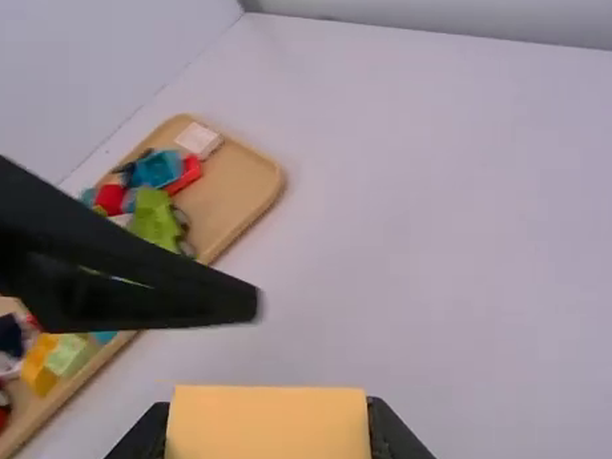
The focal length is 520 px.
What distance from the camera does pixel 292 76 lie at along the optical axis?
581 millimetres

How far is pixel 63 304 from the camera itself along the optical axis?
0.15 metres

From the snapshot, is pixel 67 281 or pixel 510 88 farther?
pixel 510 88

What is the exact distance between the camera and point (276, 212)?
43.6 cm

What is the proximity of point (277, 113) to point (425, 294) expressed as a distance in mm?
296

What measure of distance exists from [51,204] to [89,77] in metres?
0.62

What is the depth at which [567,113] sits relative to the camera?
356mm

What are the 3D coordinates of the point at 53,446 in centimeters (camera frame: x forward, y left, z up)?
(37.8, 19.2, -16.5)

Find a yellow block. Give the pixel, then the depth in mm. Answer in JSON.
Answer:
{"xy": [269, 451], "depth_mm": 80}

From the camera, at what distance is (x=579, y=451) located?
22.7cm

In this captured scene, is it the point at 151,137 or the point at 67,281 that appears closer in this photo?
the point at 67,281

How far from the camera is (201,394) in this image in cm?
8.6

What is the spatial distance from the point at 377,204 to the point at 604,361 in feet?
0.59

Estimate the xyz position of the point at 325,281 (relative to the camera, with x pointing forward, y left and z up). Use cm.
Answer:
(35.9, -1.3, -3.5)

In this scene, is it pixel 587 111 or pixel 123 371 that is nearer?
pixel 587 111

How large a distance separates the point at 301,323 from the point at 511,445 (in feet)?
0.47

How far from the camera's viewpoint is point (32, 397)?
1.382ft

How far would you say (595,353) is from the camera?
0.822 ft
